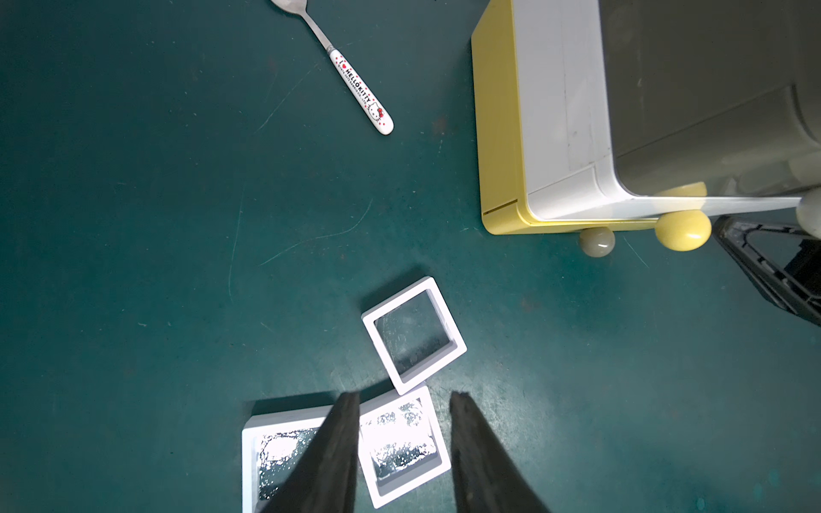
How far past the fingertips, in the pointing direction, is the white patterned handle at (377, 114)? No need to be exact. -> around 22cm
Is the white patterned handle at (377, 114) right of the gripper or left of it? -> left
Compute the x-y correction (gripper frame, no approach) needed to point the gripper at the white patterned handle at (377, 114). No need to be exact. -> left by 3cm, then up by 7cm
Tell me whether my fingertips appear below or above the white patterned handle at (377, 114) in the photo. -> below
